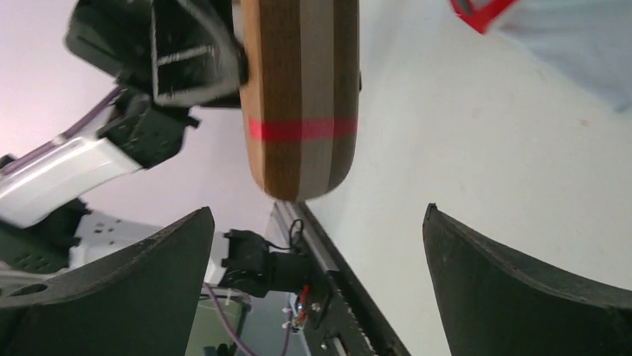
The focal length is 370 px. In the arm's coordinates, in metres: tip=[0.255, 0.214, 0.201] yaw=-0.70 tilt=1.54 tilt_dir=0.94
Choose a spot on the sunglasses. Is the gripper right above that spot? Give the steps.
Sunglasses: at (463, 1)
Going straight down, the gripper lands at: (615, 277)
Offset right in the picture ≈ -0.005 m
Offset up in the picture ≈ 0.269 m
Picture right, in the arm's axes = (cos(yaw), sin(yaw)) = (cos(-0.70), sin(-0.70)) = (0.765, -0.644)
Picture up, in the arm's axes = (-sin(yaw), cos(yaw)) = (0.644, 0.765)
Move = offset right × picture right + offset up × picture up = -0.005 × (0.765, -0.644) + 0.269 × (0.644, 0.765) = (0.169, 0.209) m
Target = tip + move = (0.255, 0.214) + (0.169, 0.209) = (0.424, 0.423) m
Distance to move = √(0.169² + 0.209²) = 0.269 m
Lined up (within 0.02 m)? 0.269 ≥ 0.02, so no
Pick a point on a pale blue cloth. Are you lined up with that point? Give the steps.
Pale blue cloth: at (609, 42)
Going straight down, the gripper lands at: (615, 277)
Offset right in the picture ≈ 0.062 m
Offset up in the picture ≈ 0.140 m
Picture right, in the arm's axes = (cos(yaw), sin(yaw)) = (cos(-0.70), sin(-0.70)) = (0.765, -0.644)
Picture up, in the arm's axes = (-sin(yaw), cos(yaw)) = (0.644, 0.765)
Move = offset right × picture right + offset up × picture up = 0.062 × (0.765, -0.644) + 0.140 × (0.644, 0.765) = (0.138, 0.067) m
Target = tip + move = (0.255, 0.214) + (0.138, 0.067) = (0.393, 0.281) m
Distance to move = √(0.138² + 0.067²) = 0.153 m
Lined up (within 0.02 m)? 0.153 ≥ 0.02, so no
